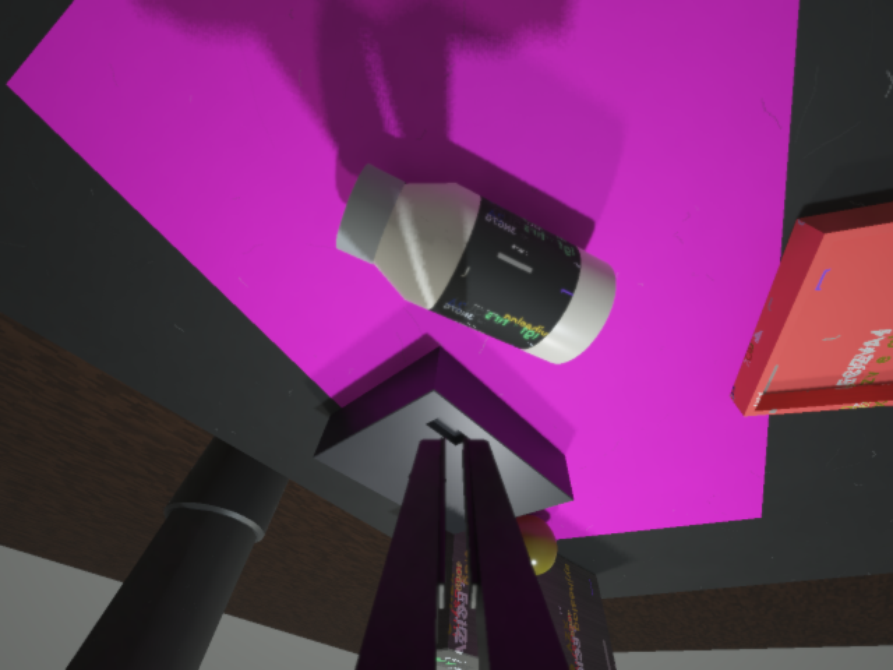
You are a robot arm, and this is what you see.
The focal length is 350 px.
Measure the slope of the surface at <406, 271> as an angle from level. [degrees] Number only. 28
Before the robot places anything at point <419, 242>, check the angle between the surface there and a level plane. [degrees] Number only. 34
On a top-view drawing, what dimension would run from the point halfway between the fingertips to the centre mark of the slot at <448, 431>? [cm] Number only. 7
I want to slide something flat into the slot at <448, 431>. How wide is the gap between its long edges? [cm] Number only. 1
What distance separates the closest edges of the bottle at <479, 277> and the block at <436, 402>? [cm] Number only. 4
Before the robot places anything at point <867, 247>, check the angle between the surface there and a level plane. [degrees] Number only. 0
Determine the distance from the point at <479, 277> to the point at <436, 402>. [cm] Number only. 8
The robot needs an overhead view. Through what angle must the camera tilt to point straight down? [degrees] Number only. 40
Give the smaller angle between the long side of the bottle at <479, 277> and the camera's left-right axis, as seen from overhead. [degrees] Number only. 25
